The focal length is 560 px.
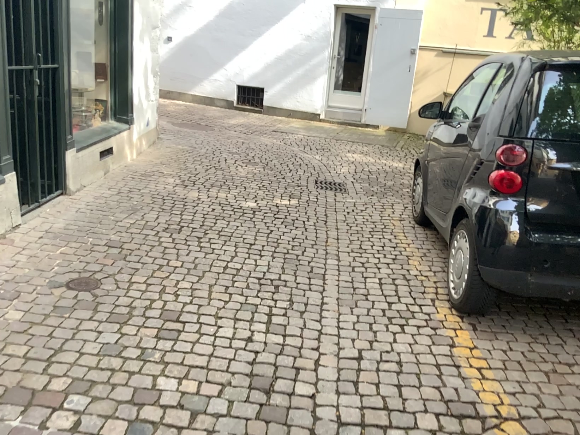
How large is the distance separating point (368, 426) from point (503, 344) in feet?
3.67

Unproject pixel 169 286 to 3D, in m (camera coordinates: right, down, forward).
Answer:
(-0.71, 0.41, 3.32)

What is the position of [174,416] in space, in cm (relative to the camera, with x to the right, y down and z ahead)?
(-45, 77, 218)

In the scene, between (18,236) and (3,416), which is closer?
(3,416)

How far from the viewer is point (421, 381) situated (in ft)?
8.52

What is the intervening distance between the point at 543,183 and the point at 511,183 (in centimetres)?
16

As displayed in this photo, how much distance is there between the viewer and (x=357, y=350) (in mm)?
2851

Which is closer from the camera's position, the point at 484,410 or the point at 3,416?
the point at 3,416

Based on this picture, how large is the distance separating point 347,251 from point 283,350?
166 cm

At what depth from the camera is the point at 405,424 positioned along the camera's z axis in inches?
89.5

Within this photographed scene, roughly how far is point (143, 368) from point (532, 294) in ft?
6.60

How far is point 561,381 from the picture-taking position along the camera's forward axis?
2.66m

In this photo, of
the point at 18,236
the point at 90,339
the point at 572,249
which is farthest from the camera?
the point at 18,236

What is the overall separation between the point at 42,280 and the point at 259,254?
4.86 ft

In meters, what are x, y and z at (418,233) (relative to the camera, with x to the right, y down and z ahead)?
(1.11, 0.14, 4.86)

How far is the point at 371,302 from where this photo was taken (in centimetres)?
344

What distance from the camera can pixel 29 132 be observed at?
163 inches

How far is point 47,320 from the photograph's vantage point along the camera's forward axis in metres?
2.73

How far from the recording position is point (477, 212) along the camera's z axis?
10.4 feet

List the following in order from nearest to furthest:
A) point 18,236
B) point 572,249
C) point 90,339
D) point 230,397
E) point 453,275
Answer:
point 230,397 < point 90,339 < point 572,249 < point 453,275 < point 18,236

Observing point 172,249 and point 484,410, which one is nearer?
point 484,410

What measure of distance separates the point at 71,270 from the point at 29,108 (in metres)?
1.47

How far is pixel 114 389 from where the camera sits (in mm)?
2288
